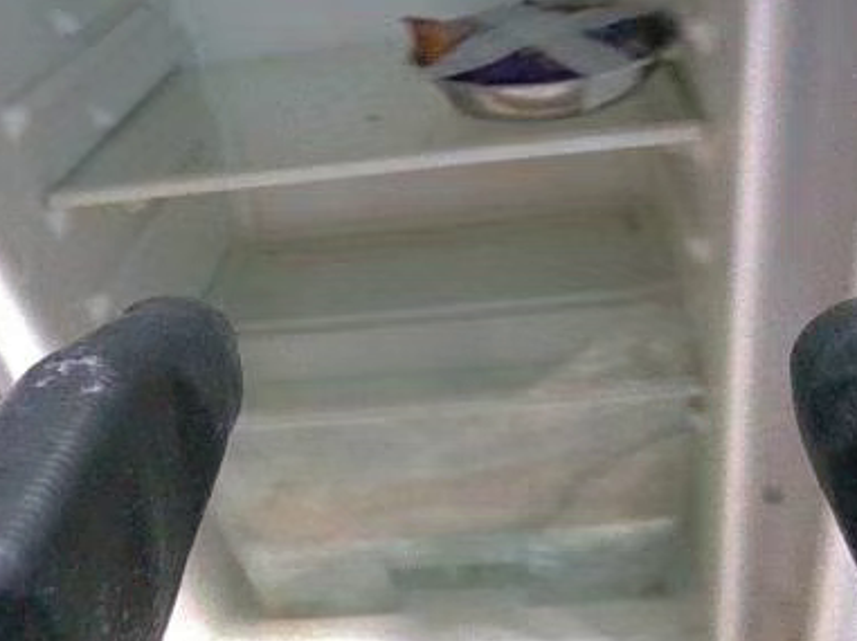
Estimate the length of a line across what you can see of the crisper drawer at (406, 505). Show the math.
Physical size ≈ 34.6 cm
Endpoints: (217, 518), (688, 487)
Size in pixels = √((688 - 217)² + (518 - 487)²) = 472 px
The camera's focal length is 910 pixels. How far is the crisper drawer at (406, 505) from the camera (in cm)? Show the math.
Depth = focal length · physical size / size in pixels = 910 · 34.6 / 472 = 66.7 cm
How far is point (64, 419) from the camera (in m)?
0.068
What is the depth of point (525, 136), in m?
0.499
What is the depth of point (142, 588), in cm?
7.6
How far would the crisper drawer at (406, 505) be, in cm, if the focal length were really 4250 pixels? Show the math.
Depth = focal length · physical size / size in pixels = 4250 · 34.6 / 472 = 311.5 cm
